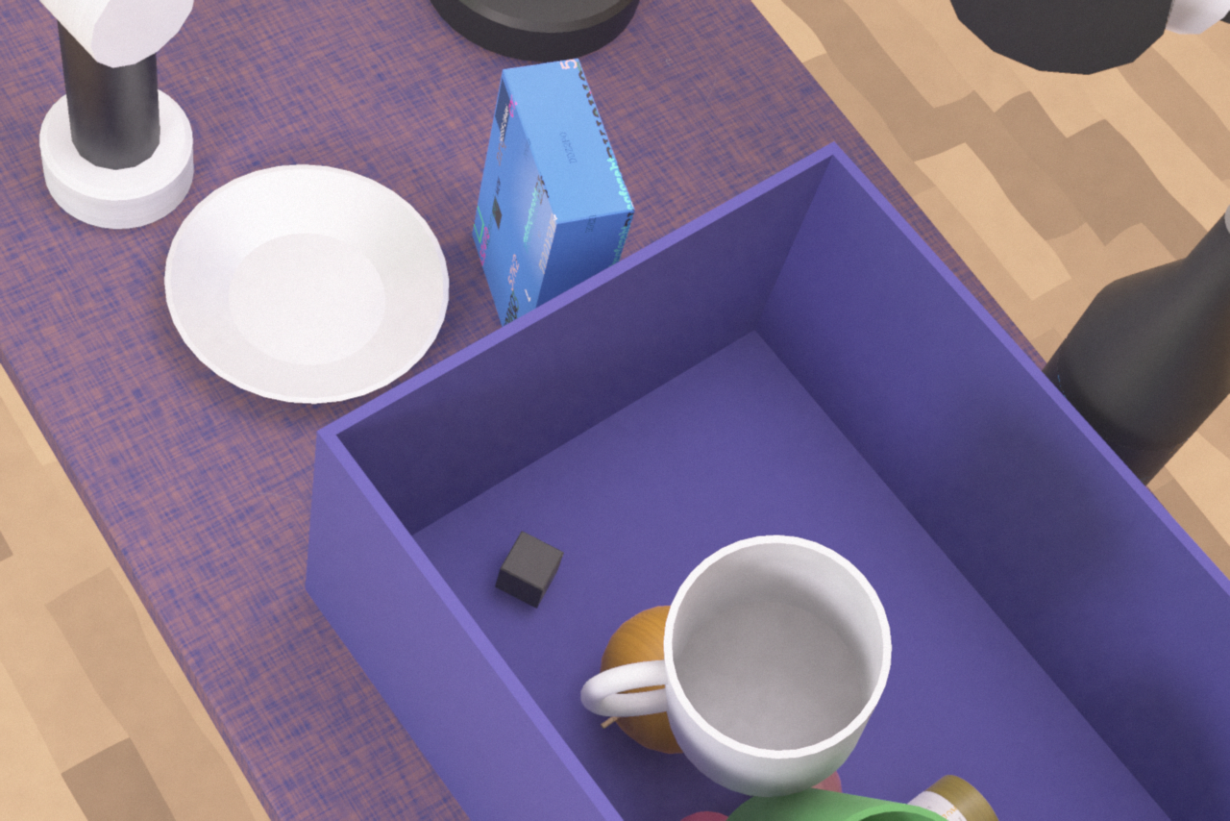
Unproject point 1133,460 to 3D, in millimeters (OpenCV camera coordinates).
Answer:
(248, 24, 931)

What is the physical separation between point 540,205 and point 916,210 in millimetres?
300

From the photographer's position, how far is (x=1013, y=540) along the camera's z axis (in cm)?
98.7

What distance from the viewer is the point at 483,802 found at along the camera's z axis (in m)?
0.902

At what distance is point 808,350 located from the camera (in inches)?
41.66

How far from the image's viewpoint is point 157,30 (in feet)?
3.094

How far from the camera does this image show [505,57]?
3.811ft

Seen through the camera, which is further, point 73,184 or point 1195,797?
point 73,184

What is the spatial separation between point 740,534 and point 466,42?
0.350 m

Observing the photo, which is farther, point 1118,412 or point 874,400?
point 874,400

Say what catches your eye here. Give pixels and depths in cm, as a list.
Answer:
- block (528,569): 97.4 cm
- mug (763,666): 88.4 cm

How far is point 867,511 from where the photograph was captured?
1.050 m

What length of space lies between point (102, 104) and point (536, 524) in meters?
0.308

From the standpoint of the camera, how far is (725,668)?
2.901ft

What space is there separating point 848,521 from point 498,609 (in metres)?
0.198

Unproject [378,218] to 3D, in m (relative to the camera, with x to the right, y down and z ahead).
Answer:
(-0.131, -0.106, 1.074)

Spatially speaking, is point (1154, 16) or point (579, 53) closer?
point (1154, 16)

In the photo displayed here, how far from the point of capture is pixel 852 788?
0.973 m
